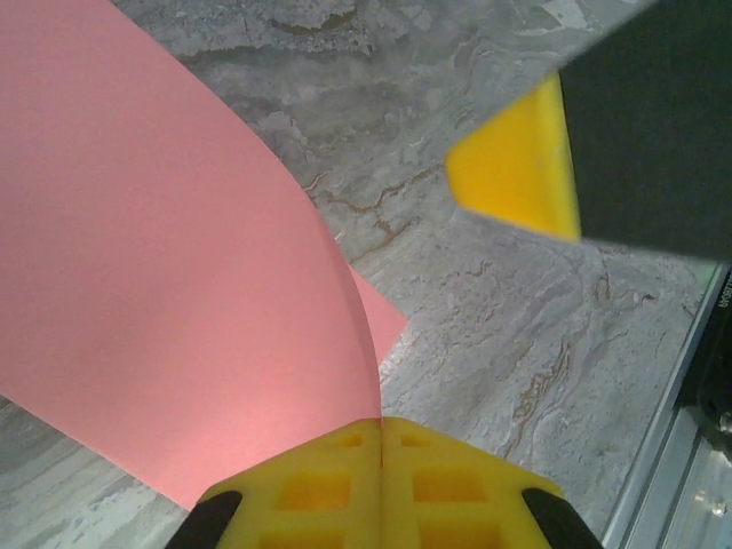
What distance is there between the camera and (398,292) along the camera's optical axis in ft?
0.610

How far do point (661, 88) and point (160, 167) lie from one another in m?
0.139

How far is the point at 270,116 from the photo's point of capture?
16.7 cm

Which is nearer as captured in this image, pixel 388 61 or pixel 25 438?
pixel 25 438

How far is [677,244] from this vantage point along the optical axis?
9.1 centimetres

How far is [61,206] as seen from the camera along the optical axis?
5.21 inches

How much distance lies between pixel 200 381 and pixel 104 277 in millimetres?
44

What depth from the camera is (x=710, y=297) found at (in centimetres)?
30.4

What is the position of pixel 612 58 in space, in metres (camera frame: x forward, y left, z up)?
(0.087, -0.047, 0.042)

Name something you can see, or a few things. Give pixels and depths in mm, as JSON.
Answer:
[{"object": "sheet", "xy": [172, 287], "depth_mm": 144}]

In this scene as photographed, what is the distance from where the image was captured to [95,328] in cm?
13.3

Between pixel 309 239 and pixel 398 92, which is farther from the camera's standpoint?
pixel 398 92

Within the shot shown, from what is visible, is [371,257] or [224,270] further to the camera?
[371,257]

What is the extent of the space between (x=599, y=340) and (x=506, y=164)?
178mm

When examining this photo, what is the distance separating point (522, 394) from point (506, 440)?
0.91 inches

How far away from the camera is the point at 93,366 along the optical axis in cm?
13.2

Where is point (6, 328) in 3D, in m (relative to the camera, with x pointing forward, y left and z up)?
(0.124, 0.102, -0.015)

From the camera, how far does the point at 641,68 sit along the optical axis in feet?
0.280
